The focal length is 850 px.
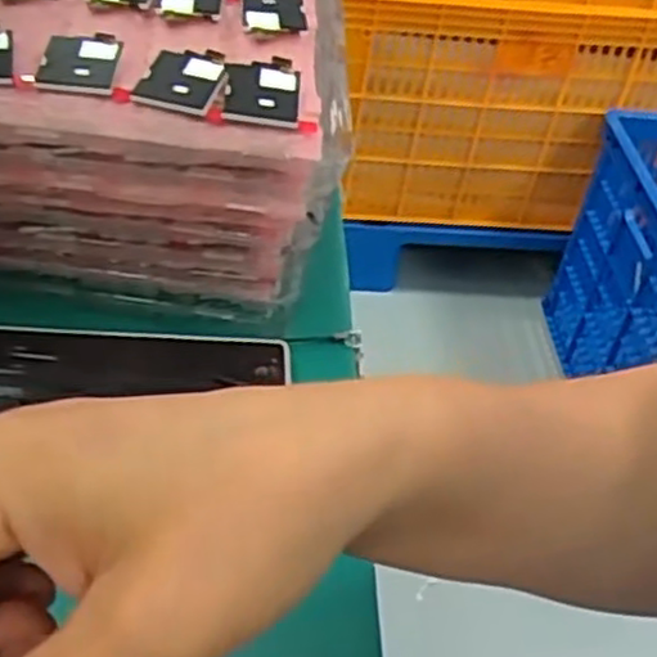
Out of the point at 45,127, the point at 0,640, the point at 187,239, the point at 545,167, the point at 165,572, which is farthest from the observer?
the point at 545,167

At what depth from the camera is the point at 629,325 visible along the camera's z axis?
4.086ft

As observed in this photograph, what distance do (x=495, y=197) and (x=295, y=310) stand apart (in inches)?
42.86

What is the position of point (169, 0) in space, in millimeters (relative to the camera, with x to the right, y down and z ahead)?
(-85, -175, 440)

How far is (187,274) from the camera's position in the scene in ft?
1.343

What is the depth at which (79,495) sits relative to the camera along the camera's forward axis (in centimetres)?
16.2

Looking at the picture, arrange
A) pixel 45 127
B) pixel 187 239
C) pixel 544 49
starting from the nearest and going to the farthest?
pixel 45 127
pixel 187 239
pixel 544 49

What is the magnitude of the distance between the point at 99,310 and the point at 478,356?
3.933 feet

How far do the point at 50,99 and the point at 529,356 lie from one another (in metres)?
1.284

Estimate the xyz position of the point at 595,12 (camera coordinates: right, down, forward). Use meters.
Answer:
(0.385, -0.459, 1.240)

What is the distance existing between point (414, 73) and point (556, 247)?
17.33 inches

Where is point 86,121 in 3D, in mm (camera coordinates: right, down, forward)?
(-107, -91, 363)

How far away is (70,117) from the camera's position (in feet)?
1.190

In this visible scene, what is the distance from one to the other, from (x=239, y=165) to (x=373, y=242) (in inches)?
43.20

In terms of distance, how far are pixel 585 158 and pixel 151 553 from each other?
4.445ft

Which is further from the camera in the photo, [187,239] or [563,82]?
[563,82]

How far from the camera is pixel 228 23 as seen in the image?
43.9 centimetres

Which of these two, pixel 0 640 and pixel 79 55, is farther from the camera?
pixel 79 55

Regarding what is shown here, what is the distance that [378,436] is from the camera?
190mm

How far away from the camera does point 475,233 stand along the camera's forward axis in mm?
1490

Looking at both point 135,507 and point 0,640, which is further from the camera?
point 0,640

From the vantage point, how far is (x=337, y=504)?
17.9cm

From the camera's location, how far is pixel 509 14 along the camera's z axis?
1.227m
